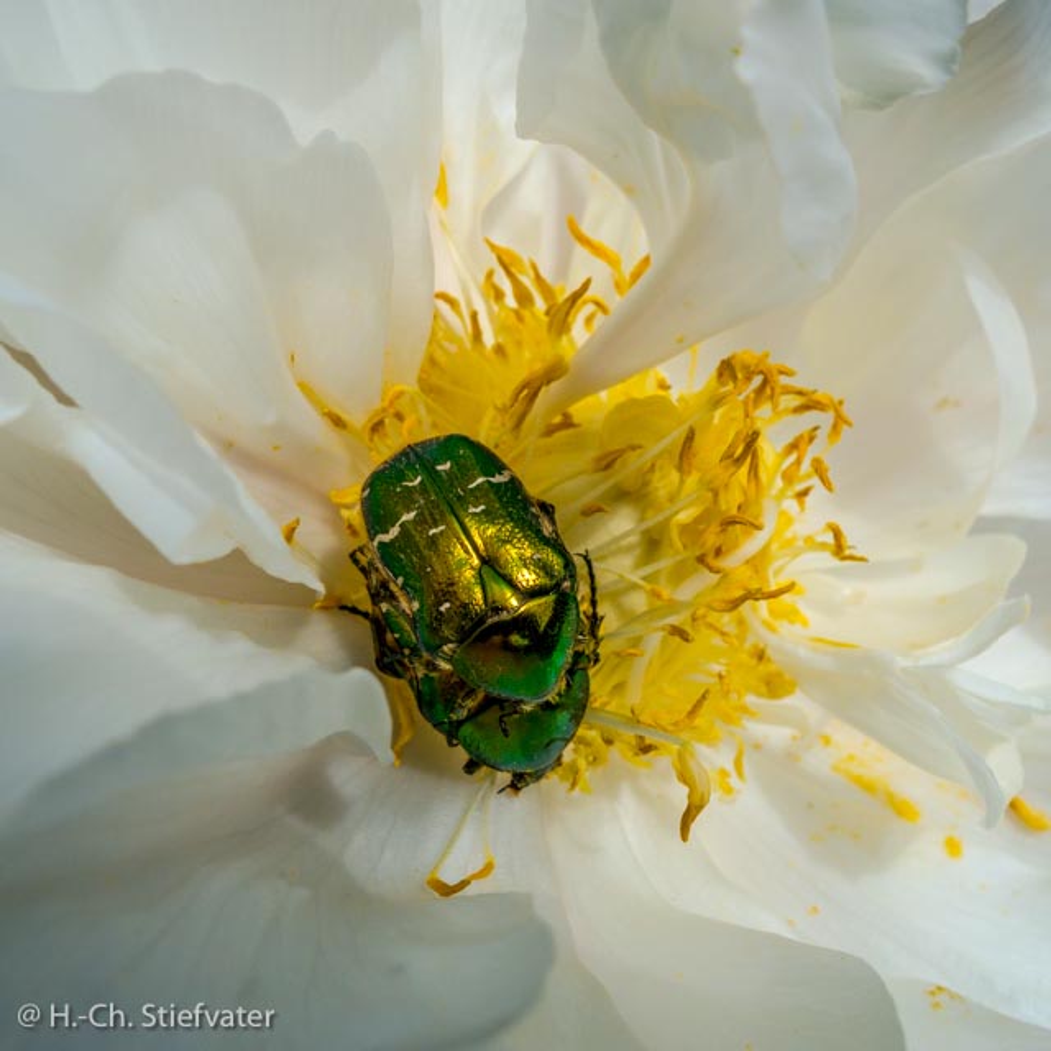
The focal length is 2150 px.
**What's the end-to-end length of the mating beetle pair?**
0.8in.

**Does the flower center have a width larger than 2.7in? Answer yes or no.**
No.

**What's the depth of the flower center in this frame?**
5.7in.

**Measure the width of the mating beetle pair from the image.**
0.6in.

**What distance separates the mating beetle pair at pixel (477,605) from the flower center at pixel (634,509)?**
0.7in.

